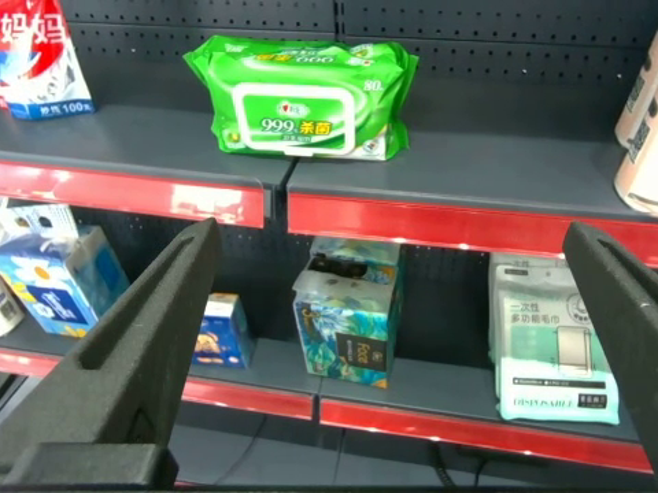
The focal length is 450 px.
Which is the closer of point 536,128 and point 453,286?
point 536,128

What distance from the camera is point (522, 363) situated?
25.78 inches

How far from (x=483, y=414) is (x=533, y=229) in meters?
0.374

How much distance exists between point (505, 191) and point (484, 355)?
0.401m

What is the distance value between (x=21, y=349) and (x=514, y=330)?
0.802 metres

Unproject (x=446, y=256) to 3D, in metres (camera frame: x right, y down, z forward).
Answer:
(0.209, 0.020, 0.784)

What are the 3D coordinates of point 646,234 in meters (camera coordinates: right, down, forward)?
(0.286, -0.010, 0.383)

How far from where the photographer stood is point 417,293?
0.805 metres

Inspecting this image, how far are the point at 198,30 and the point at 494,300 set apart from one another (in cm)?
60.1

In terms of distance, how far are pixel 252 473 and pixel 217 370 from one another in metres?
0.339

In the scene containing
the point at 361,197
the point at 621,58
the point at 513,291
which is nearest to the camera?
the point at 361,197

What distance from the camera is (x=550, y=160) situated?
0.457m

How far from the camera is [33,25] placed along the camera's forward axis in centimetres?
51.8

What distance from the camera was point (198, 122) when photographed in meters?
0.541

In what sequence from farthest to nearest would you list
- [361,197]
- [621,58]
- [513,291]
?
[513,291] → [621,58] → [361,197]

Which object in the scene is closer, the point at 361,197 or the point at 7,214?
the point at 361,197

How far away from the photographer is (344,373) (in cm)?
69.0

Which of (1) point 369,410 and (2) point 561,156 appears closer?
(2) point 561,156

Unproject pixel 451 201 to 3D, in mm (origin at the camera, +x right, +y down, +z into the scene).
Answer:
(115, -41, 413)

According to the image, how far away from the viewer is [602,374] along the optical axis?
0.639 m

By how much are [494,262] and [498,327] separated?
0.110m

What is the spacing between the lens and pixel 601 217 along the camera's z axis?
39.2cm

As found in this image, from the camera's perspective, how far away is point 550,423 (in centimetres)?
63.9
